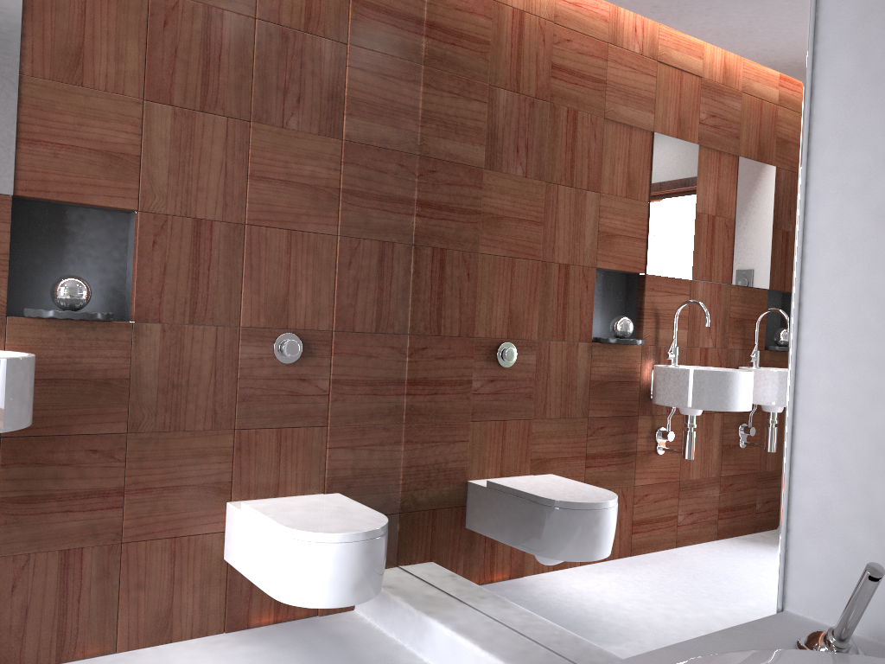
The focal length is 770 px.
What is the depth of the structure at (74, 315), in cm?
210.2
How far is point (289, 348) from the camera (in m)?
2.431
